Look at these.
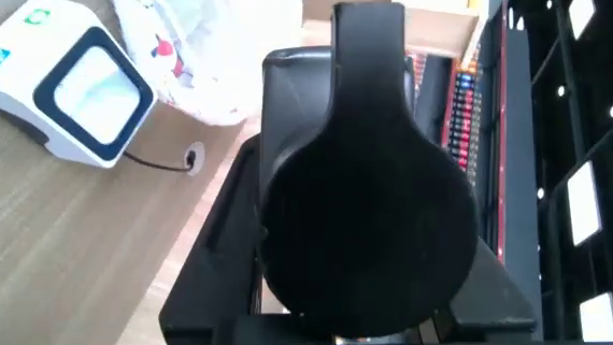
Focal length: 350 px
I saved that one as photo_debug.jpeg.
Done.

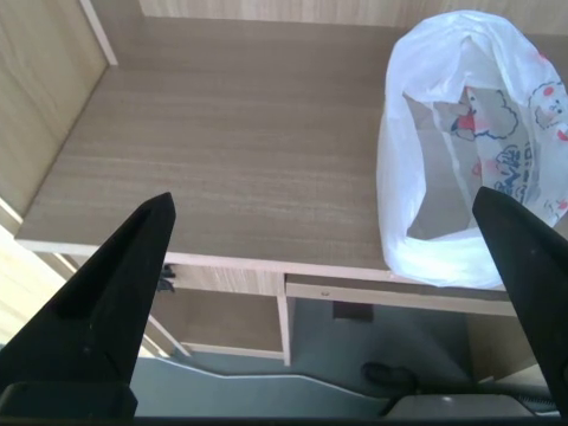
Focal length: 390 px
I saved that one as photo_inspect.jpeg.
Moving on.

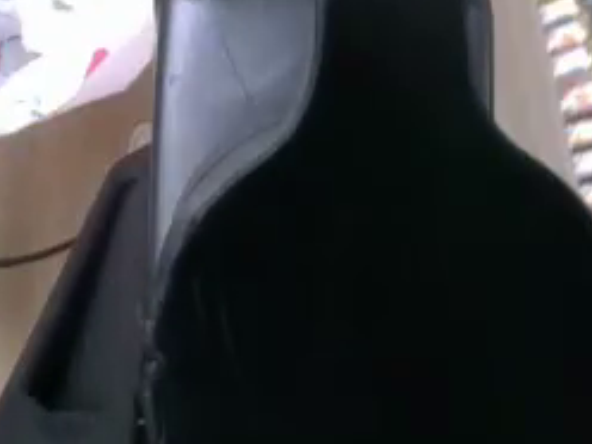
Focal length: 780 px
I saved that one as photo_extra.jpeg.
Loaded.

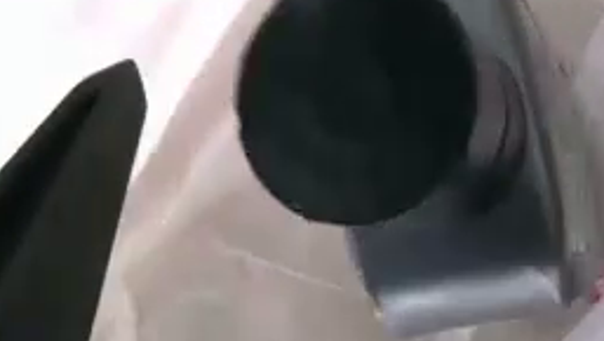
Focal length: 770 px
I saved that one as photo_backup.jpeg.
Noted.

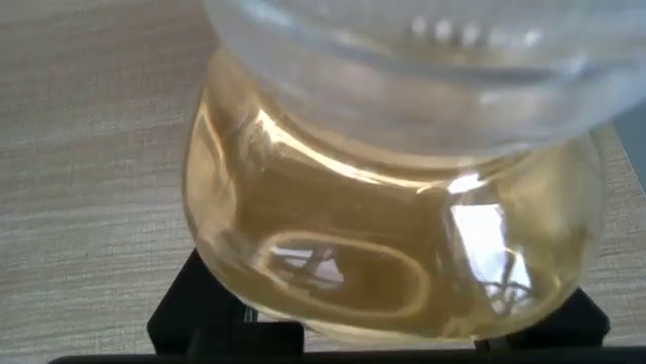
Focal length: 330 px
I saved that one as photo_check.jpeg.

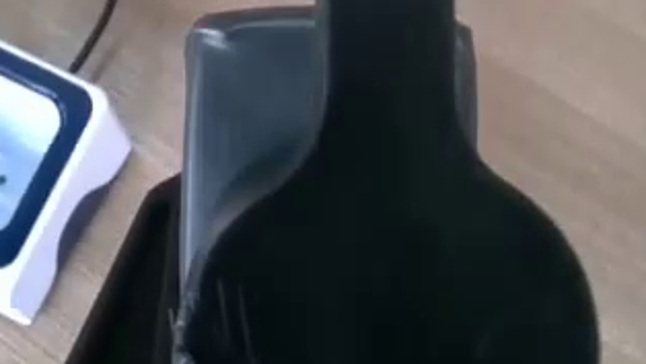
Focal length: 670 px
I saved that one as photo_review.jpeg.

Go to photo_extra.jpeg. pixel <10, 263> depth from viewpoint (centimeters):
45.3
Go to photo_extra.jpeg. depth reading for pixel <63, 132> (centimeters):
51.8
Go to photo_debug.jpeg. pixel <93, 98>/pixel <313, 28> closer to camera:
pixel <93, 98>
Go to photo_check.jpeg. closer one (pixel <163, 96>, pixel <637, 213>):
pixel <637, 213>
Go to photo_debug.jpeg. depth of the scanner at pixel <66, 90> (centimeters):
25.2
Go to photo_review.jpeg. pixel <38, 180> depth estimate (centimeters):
27.1
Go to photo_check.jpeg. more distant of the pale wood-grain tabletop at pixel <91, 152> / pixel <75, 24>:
pixel <75, 24>
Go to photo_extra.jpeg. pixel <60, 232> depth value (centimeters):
49.4
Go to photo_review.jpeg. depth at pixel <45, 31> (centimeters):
36.4
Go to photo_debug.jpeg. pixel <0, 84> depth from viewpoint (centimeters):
21.3
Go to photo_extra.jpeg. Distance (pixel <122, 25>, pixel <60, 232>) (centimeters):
15.2
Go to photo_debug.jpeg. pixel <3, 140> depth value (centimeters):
27.0
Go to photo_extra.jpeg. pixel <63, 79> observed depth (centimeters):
39.4
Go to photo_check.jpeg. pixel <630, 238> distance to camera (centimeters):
16.5
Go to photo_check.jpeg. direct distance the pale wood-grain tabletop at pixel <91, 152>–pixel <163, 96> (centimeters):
5.6
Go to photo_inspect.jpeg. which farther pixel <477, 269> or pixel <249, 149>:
pixel <249, 149>
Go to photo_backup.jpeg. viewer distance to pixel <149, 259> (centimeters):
22.8
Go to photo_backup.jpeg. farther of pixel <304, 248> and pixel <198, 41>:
pixel <304, 248>
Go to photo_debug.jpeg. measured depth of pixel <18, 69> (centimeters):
22.1
